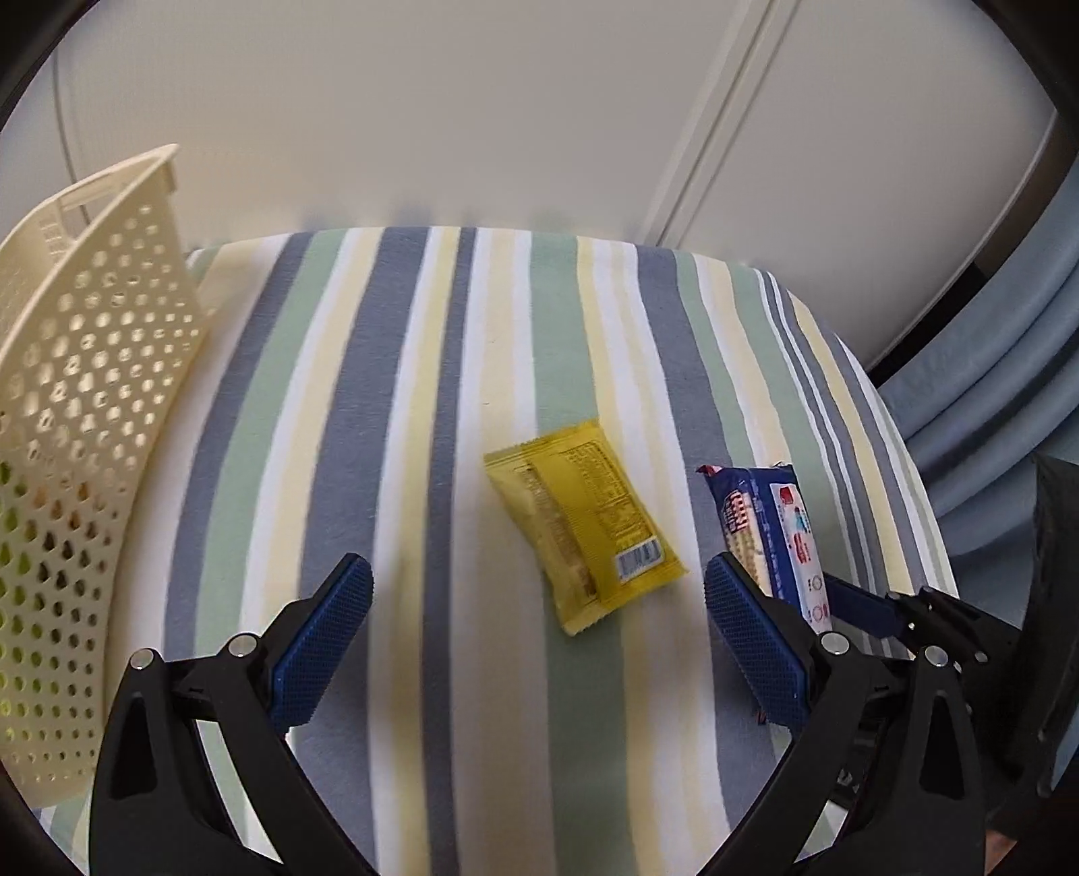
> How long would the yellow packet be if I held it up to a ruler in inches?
About 3.0 inches.
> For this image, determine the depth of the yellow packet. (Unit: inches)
About 6.4 inches.
